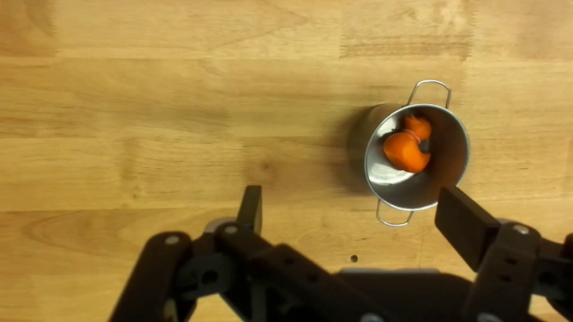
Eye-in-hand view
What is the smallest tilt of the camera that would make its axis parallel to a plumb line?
Approx. 14°.

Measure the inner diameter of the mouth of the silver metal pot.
Approx. 4 in.

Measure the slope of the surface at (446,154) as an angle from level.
Approx. 86°.

